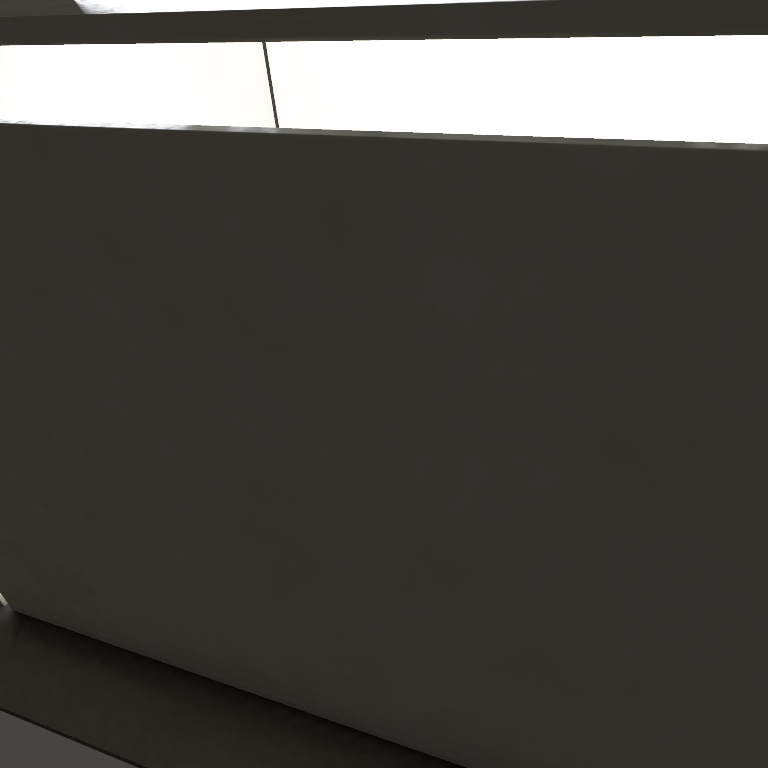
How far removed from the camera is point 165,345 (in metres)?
1.620

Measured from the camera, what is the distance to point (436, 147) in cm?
108.2

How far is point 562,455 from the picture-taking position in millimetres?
1388

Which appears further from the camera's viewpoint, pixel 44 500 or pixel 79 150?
pixel 44 500

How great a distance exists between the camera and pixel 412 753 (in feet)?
8.353

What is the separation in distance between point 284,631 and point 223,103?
137.98 inches

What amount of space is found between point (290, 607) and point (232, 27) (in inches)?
70.41

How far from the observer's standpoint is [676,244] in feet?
3.418

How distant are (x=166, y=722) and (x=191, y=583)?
32.25 inches

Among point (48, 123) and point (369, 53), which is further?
point (369, 53)

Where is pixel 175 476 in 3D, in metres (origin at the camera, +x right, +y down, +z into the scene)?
(-0.647, 0.287, 1.965)

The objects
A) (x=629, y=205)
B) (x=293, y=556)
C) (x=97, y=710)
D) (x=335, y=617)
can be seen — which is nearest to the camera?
(x=629, y=205)

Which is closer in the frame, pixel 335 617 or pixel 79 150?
pixel 79 150

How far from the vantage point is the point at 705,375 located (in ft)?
3.810

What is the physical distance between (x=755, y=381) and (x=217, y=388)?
1.215m

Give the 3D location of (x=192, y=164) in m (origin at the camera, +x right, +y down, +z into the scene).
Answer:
(-0.384, -0.441, 1.270)

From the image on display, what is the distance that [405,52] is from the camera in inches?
168.37

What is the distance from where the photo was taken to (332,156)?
1.157m

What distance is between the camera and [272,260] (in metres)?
1.344

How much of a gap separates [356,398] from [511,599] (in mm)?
745

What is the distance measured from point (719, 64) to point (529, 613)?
3.559m

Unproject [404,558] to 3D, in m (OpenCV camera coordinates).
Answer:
(0.059, 0.499, 1.810)

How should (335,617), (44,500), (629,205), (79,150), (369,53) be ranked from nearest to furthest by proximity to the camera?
(629,205) < (79,150) < (335,617) < (44,500) < (369,53)
